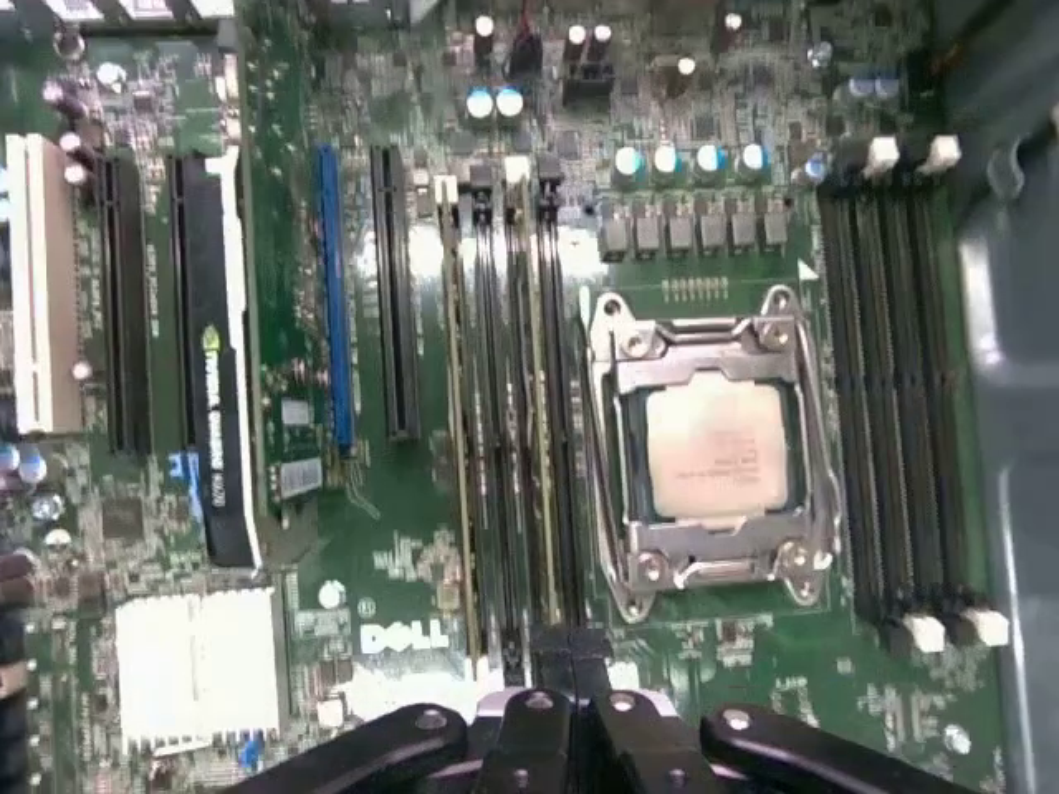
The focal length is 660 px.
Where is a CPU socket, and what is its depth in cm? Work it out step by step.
Location: (712, 475)
Opposite edges: (698, 319), (723, 582)
Size in pixels = sqrt((723 - 698)^2 + (582 - 319)^2) = 264 px
True size: about 8.2 cm
Depth = focal length * true size / size in pixels = 660 * 8.2 / 264 = 20.5 cm
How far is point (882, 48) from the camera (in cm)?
22.0
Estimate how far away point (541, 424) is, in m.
0.20
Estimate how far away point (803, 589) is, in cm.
20.8
